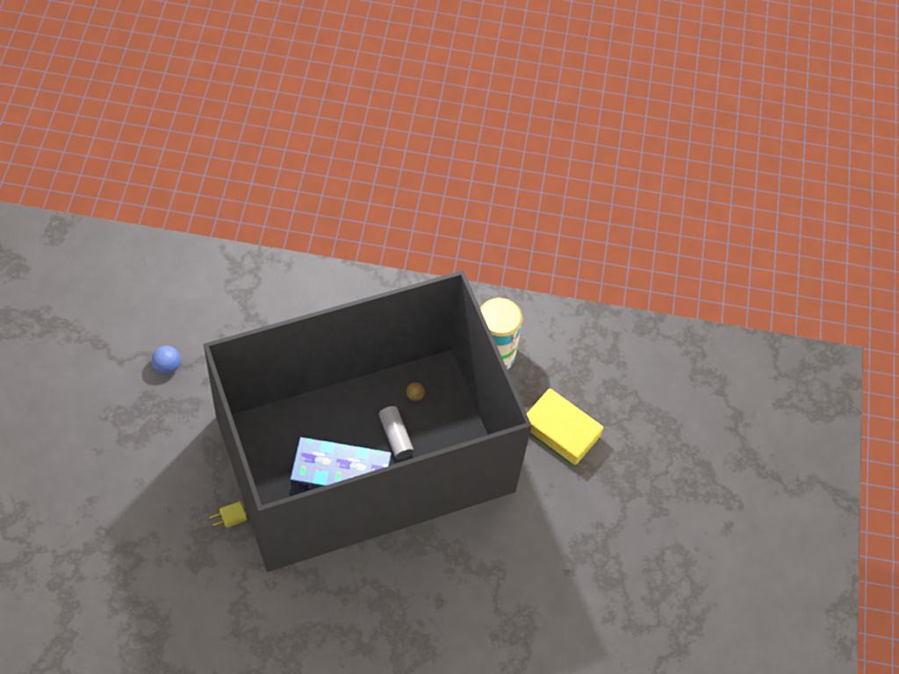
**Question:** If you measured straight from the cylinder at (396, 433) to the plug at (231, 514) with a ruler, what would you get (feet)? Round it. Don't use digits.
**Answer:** one foot

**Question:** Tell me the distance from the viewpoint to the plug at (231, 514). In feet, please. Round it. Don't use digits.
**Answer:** seven feet

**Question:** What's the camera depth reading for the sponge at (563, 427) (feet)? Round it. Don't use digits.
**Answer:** seven feet

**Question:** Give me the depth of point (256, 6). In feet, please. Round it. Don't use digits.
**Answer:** twelve feet

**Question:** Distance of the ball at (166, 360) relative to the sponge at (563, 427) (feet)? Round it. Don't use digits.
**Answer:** two feet

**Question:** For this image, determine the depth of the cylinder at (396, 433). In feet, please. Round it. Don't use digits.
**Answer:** seven feet

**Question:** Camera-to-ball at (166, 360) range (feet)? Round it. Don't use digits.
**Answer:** seven feet

